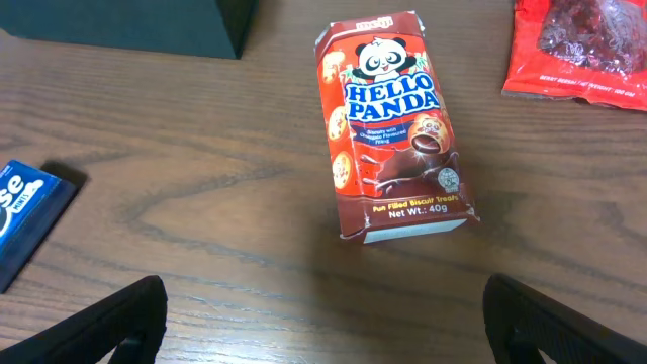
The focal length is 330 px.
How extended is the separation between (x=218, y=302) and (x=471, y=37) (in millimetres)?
272

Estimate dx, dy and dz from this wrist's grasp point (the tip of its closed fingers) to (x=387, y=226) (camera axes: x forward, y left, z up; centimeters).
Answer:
(7.5, -3.5, 1.1)

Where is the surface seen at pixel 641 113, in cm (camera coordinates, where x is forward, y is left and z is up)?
(23.3, -23.0, 4.8)

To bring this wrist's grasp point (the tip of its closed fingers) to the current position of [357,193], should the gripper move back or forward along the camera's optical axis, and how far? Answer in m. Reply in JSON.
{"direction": "forward", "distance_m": 0.084}

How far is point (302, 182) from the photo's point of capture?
0.727 feet

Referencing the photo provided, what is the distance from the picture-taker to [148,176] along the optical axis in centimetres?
22.7

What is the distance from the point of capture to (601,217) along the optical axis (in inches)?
8.10

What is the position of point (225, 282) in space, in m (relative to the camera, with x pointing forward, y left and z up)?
(0.199, 0.057, -0.062)

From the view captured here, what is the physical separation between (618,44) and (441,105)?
14.0 cm

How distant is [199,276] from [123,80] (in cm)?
17.2

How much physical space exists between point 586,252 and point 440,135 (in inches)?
4.71

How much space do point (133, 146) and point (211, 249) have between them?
0.100 metres

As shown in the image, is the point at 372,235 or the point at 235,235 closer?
the point at 372,235

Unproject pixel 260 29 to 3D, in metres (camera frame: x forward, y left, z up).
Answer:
(0.275, 0.051, 0.127)

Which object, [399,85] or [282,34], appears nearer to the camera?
[399,85]

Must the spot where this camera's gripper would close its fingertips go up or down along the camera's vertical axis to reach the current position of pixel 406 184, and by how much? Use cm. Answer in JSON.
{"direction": "up", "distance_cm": 3.3}

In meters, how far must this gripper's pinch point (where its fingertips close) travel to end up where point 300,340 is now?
0.107

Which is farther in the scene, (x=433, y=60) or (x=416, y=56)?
(x=433, y=60)

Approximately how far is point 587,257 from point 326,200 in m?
0.163

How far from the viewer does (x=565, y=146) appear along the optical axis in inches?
8.88

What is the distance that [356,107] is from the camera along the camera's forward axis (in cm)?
19.5

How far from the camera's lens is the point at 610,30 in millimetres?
220

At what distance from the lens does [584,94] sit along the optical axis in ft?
0.731

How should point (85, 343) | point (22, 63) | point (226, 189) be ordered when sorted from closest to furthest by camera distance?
point (85, 343)
point (226, 189)
point (22, 63)

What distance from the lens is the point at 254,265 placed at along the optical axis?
7.95 inches

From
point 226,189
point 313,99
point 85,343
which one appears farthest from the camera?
point 313,99

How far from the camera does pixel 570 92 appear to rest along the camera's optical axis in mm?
224
